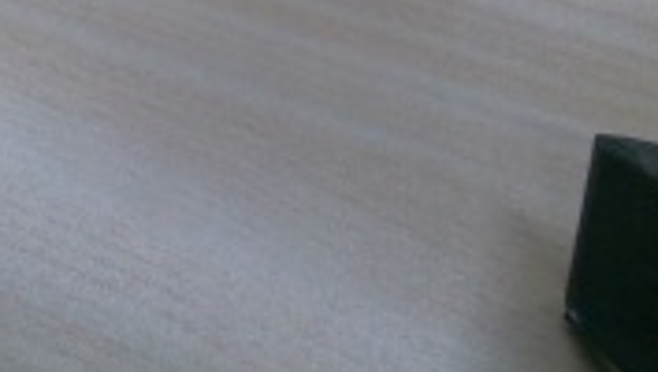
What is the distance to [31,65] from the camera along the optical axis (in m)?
0.114

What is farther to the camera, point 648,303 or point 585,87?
point 585,87

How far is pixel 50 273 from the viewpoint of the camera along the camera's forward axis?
103mm

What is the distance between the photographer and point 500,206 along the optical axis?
119 mm

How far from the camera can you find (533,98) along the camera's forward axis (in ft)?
0.417

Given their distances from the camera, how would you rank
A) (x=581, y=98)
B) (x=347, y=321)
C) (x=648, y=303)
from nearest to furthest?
(x=648, y=303)
(x=347, y=321)
(x=581, y=98)

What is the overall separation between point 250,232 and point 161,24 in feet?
0.117

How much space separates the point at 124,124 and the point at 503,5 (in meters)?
0.062

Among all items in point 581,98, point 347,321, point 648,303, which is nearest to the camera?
point 648,303

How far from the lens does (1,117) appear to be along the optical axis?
4.31 inches

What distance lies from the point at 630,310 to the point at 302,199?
42mm

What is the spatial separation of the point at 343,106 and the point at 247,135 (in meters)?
0.015

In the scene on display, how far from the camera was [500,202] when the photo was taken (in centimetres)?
11.9

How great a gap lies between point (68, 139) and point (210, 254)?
0.026 meters

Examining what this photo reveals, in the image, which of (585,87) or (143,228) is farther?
(585,87)

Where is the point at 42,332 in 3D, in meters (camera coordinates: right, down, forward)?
(-0.036, 0.019, 0.099)

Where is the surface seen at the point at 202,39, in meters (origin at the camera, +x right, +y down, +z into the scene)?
(-0.019, -0.022, 0.121)

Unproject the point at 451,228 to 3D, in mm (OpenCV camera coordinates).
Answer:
(16, 6, 116)

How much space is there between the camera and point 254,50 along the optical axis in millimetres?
122

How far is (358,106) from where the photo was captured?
12.1 cm

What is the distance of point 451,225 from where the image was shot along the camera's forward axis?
116mm

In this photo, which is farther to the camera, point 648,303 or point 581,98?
point 581,98
